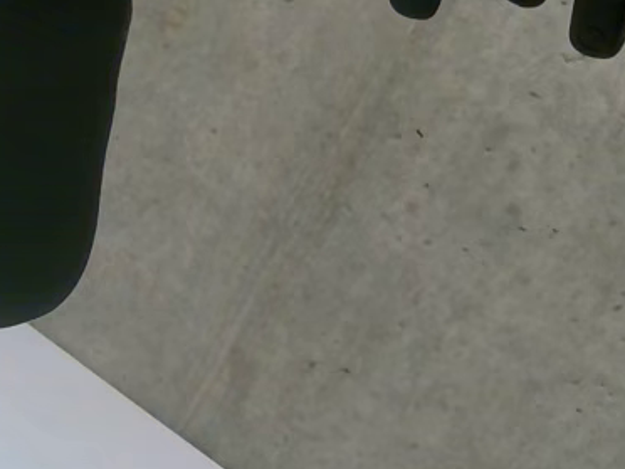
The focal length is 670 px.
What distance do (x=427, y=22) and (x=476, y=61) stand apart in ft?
0.23

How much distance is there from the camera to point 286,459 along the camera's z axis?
730 mm

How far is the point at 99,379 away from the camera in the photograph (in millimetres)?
810

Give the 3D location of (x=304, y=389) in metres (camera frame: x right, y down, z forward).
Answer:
(-0.007, 0.168, 0.727)

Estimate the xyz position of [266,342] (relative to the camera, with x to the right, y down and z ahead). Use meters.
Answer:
(-0.049, 0.119, 0.745)

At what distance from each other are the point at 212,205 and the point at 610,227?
1.426 feet

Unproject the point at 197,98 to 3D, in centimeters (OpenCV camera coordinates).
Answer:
(-13.1, -15.8, 79.0)

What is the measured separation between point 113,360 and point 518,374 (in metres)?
0.47

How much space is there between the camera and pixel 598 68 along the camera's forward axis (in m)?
0.64

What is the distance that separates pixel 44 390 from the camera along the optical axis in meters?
0.72

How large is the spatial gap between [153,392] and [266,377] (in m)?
0.14

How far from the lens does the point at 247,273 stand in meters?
0.76

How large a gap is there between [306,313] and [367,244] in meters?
0.10

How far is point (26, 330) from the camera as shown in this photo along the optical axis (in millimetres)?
834

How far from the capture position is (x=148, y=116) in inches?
31.94

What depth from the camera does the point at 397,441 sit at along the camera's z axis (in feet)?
2.26

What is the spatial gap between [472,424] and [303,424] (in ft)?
0.60

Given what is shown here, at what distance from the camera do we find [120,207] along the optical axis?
2.686 ft
